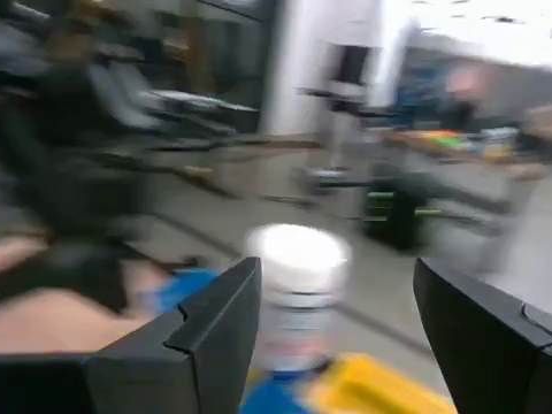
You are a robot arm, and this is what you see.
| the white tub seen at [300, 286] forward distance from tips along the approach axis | 24 cm |
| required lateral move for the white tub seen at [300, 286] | left |
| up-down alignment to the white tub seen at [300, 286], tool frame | down 16 cm |
